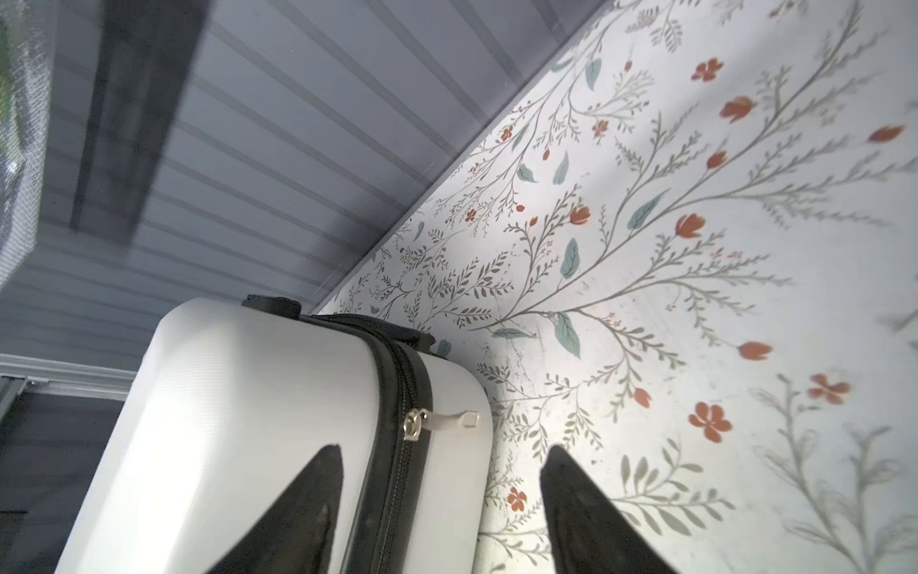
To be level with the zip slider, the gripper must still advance 61 millimetres.
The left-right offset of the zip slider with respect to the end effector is 11 millimetres to the left.
